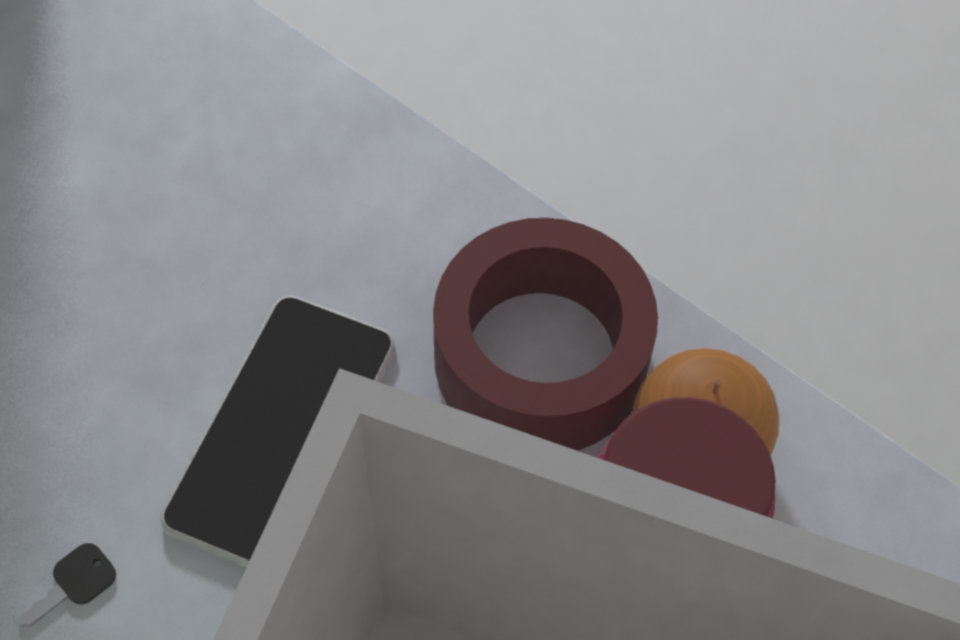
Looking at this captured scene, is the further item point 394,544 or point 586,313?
point 586,313

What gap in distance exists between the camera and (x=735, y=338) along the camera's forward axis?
0.832 m

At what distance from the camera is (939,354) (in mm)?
1733

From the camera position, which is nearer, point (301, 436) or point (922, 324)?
point (301, 436)

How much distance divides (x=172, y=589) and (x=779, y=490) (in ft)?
0.988

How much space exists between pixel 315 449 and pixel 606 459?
0.480 ft

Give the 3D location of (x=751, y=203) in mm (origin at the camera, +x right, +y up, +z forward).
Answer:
(311, 133, 1822)

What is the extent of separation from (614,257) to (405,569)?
199mm

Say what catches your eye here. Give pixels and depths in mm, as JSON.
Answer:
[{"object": "key", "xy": [74, 581], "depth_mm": 760}]

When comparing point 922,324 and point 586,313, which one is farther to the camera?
point 922,324

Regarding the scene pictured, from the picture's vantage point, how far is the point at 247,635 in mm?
528

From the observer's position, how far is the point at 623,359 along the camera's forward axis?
0.771m

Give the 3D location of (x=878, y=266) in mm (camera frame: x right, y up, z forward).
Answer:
(447, 60, 1785)

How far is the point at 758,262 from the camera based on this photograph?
70.26 inches

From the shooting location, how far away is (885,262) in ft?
5.864

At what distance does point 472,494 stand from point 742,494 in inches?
4.81

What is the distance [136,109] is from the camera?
0.895m

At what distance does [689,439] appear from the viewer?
659 millimetres
